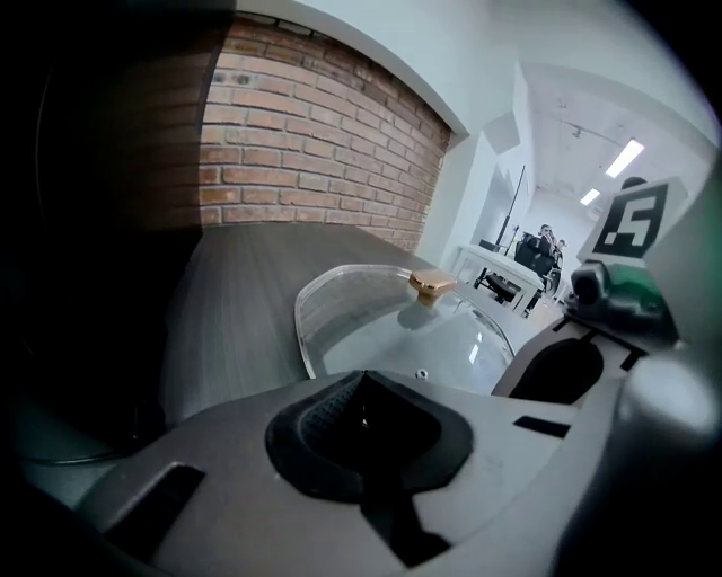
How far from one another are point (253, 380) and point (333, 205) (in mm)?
660

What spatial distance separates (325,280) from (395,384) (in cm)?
20.3

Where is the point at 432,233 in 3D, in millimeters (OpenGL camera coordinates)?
(460, 347, -1044)

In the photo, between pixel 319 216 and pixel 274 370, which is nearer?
pixel 274 370

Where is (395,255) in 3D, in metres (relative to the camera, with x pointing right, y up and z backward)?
(0.093, 0.088, -0.470)

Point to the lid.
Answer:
(384, 327)

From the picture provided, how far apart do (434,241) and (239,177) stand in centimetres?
106.6

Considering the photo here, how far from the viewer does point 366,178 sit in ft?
2.151

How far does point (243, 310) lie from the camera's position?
0.173 metres

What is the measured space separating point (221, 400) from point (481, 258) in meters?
1.301

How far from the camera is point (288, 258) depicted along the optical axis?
31.1cm

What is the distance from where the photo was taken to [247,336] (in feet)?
0.479

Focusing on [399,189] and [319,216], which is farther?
[399,189]

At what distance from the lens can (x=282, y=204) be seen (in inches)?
20.39

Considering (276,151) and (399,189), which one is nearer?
(276,151)

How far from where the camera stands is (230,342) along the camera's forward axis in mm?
135

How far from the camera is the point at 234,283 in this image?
0.210 meters

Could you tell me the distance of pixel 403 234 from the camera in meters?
0.993
